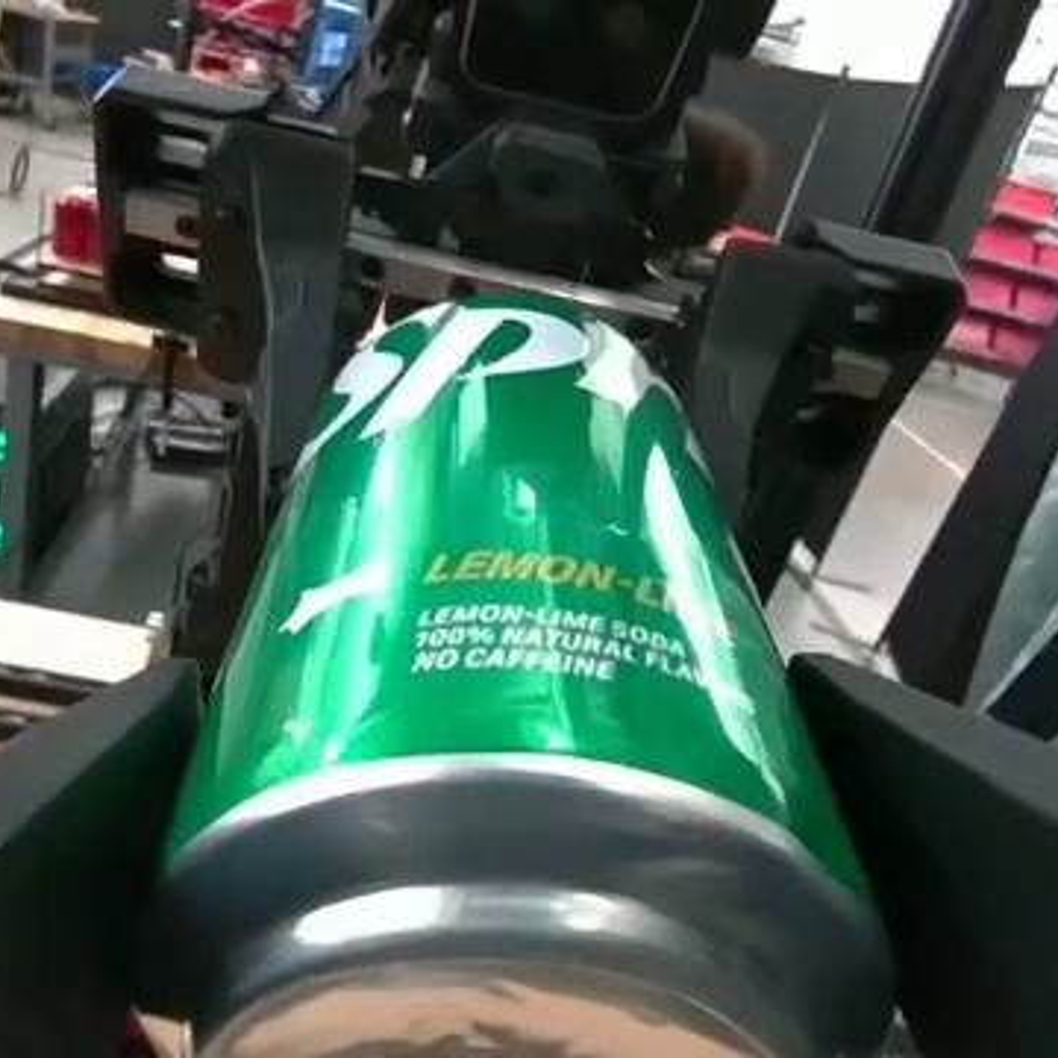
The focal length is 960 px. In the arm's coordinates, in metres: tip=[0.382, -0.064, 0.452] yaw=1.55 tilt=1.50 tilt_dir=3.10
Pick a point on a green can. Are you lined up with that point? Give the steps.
Green can: pixel (486, 636)
Going straight down, the gripper lands at: (502, 702)
Offset right in the image ≈ -0.009 m
Offset up in the image ≈ -0.023 m (measured parallel to the ground, though from here the point appears above the landing spot)
Image right, in the arm's axes = (cos(yaw), sin(yaw)) = (cos(1.55), sin(1.55)) = (0.021, 1.000)
Image up, in the arm's axes = (-sin(yaw), cos(yaw)) = (-1.000, 0.021)
Move = offset right · image right + offset up · image up = -0.009 · (0.021, 1.000) + (-0.023) · (-1.000, 0.021) = (0.023, -0.009) m
New position = tip + move = (0.382, -0.064) + (0.023, -0.009) = (0.405, -0.073) m
Distance to move = √(0.023² + (-0.009)²) = 0.025 m
Lined up (within 0.02 m)? 0.025 ≥ 0.02, so no
